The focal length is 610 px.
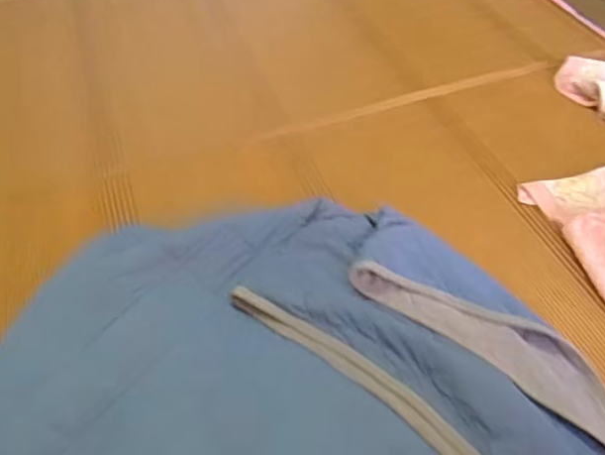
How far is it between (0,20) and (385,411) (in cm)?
141.7

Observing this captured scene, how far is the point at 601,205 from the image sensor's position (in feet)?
3.212

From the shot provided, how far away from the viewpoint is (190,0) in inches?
66.12

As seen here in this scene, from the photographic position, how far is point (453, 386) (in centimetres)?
75.5

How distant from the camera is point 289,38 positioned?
147.1 centimetres

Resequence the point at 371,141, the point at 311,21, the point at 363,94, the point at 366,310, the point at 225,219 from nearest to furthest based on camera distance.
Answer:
the point at 366,310
the point at 225,219
the point at 371,141
the point at 363,94
the point at 311,21

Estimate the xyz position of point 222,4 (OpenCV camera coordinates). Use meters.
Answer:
(-0.198, -0.575, 1.657)

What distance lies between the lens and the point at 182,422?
2.545 feet

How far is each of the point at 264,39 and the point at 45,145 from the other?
545 mm

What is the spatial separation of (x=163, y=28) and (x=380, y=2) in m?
0.540

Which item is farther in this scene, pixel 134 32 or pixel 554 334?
pixel 134 32

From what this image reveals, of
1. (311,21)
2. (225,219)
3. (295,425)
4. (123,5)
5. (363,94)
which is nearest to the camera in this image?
(295,425)

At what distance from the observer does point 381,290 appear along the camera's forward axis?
872 mm

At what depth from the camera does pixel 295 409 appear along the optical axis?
2.529 ft

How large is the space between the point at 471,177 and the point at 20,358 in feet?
2.501

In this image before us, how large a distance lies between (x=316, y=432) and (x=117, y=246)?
0.407 metres

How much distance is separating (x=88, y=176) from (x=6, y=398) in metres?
0.510

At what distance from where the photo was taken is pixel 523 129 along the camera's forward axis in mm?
1165

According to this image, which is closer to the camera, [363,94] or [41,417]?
[41,417]

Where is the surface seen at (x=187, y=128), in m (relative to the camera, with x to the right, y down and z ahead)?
(-0.225, -0.198, 1.286)

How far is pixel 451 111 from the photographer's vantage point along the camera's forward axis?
118.6 cm

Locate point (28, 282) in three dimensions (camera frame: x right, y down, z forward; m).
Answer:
(-0.438, 0.091, 1.049)

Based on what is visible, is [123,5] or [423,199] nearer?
[423,199]
